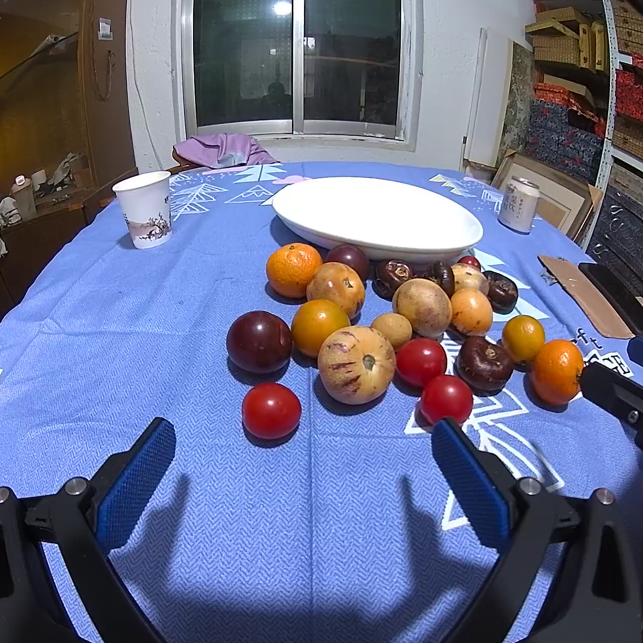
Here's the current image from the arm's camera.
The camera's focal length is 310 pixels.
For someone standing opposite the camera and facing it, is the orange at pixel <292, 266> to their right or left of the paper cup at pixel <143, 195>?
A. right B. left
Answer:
B. left
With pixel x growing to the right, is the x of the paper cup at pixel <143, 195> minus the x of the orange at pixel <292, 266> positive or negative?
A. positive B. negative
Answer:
B. negative
